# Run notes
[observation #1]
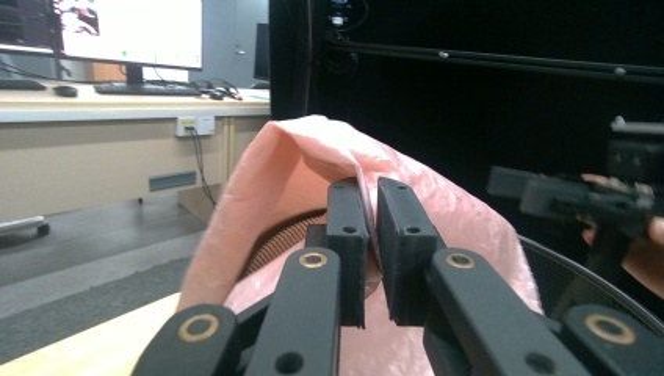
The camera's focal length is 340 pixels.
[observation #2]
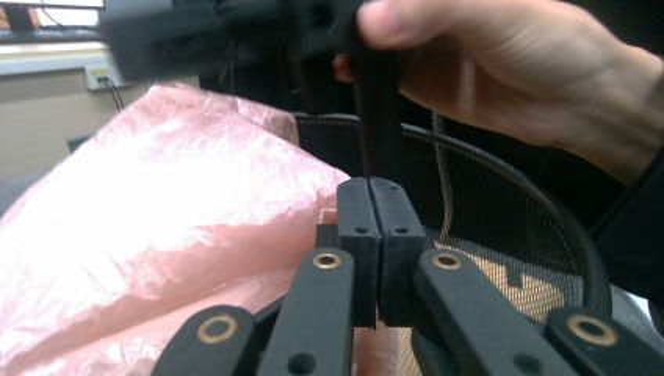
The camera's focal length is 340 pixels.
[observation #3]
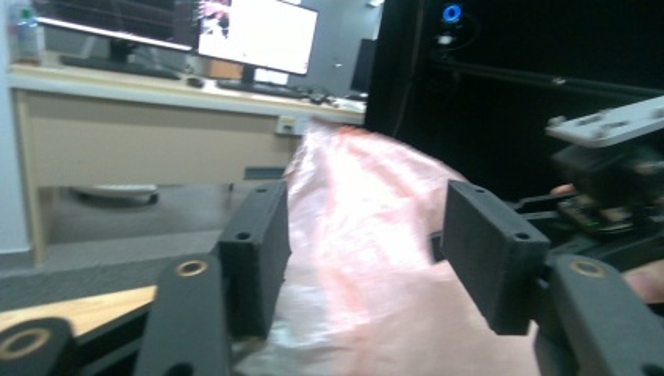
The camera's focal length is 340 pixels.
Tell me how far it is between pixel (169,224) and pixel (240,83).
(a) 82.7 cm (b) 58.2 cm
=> a
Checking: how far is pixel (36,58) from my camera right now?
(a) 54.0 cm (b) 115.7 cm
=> b
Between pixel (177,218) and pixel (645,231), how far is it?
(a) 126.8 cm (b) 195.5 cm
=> b
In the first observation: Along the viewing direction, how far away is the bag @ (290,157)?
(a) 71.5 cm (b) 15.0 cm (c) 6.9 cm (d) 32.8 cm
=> b
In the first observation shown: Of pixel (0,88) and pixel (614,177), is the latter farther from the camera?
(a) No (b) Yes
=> a
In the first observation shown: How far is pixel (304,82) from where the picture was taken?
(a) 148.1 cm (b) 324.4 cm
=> a
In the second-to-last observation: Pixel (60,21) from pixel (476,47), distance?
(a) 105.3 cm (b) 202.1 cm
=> b
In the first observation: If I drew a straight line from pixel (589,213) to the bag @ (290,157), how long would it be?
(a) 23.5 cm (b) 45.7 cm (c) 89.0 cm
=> a
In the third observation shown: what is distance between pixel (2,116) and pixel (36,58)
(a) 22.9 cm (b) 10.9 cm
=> a
